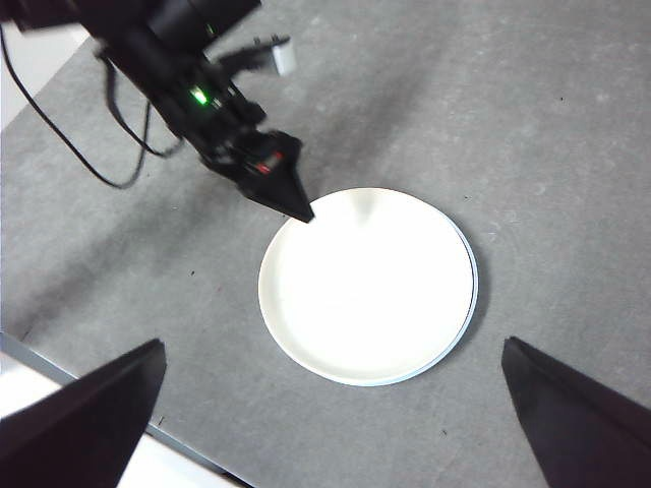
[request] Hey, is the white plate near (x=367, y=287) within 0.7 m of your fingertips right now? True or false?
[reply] true
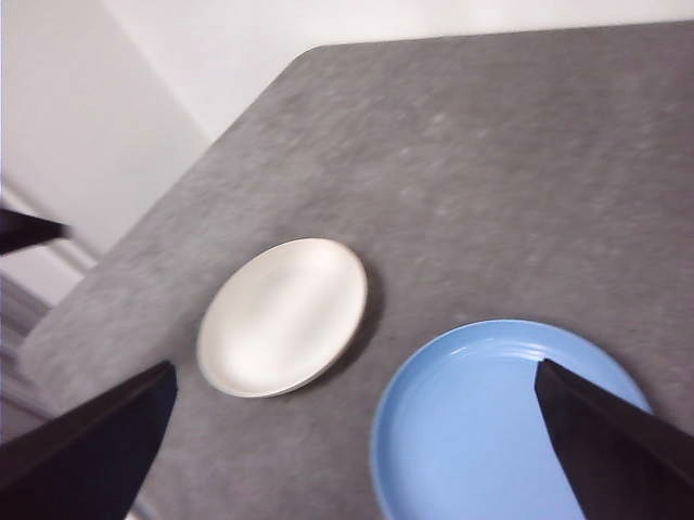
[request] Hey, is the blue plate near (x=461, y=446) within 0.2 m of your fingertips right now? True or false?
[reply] false
